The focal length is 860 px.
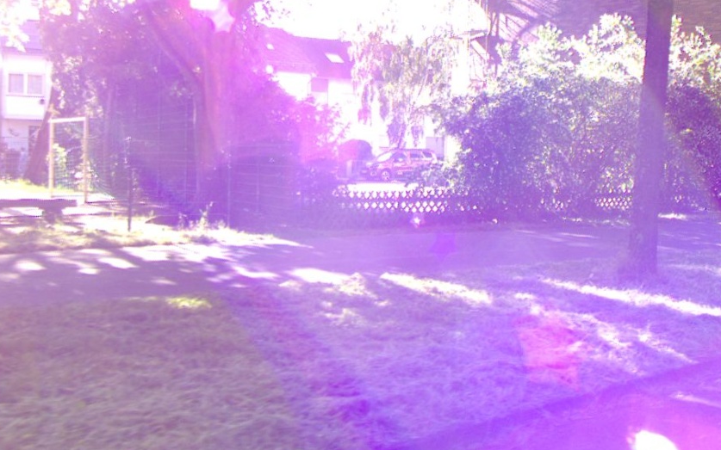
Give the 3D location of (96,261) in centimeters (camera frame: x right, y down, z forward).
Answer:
(-309, 41, 1007)

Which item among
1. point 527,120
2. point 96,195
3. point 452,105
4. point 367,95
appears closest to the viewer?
point 527,120

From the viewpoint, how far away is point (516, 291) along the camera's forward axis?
8.58 m

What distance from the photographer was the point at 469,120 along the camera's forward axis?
60.5 feet

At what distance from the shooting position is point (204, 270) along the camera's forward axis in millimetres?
9736

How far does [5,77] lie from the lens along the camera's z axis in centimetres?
4659

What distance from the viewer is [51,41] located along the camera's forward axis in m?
26.6

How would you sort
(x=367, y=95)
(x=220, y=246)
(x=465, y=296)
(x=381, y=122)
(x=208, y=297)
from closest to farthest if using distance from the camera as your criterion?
(x=208, y=297), (x=465, y=296), (x=220, y=246), (x=367, y=95), (x=381, y=122)

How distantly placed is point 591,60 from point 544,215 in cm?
406

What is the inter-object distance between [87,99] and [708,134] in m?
20.9

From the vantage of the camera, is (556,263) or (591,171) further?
(591,171)

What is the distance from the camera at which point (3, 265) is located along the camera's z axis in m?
9.67

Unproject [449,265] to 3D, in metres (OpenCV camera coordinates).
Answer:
(1.06, 0.45, 10.22)

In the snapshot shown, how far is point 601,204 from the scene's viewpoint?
20.3m

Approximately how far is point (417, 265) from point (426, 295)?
2.30m

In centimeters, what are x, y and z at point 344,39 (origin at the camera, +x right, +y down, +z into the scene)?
(-113, -1335, 6305)

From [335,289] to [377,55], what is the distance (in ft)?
150

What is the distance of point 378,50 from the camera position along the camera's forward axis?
52627 millimetres

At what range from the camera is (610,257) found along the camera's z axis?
11093 mm

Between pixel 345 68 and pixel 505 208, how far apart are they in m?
41.9

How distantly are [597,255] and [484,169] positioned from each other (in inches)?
277

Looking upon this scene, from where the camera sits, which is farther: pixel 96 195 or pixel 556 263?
pixel 96 195

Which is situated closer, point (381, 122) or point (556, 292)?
point (556, 292)
